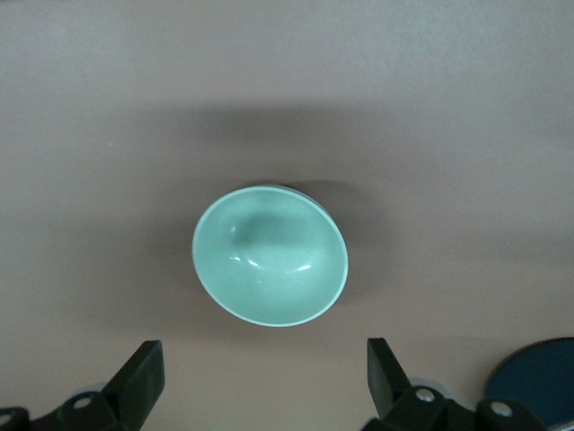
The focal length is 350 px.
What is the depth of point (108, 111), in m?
0.326
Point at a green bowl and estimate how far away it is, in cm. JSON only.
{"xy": [270, 250], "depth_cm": 34.7}
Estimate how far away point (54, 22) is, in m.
0.303
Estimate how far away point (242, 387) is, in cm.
43.5
